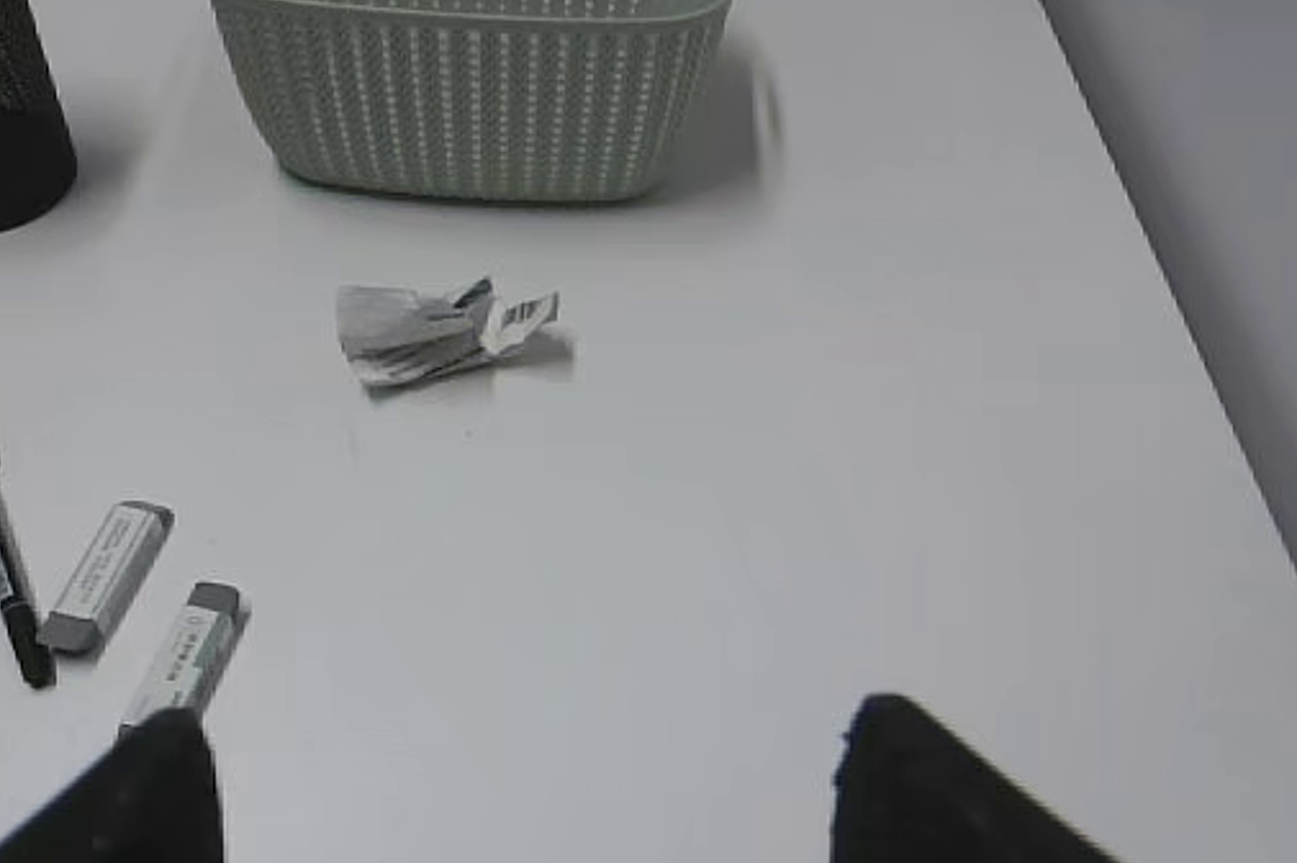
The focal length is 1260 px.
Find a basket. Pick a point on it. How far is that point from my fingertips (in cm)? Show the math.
Where the fingertips would meet: at (537, 805), depth ≈ 12.1 cm
Basket: at (445, 86), depth ≈ 46.2 cm
Ahead = object depth - fingertip depth = 46.2 - 12.1 = 34.1 cm
Right of the fingertips ≈ -3.7 cm
Down from the fingertips ≈ -19.2 cm
Distance = sqrt(ahead^2 + right^2 + down^2) = sqrt(34.1^2 + (-3.7)^2 + (-19.2)^2) = 39.3 cm
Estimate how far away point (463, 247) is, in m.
0.497
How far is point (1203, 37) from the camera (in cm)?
53.9
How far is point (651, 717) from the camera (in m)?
0.371
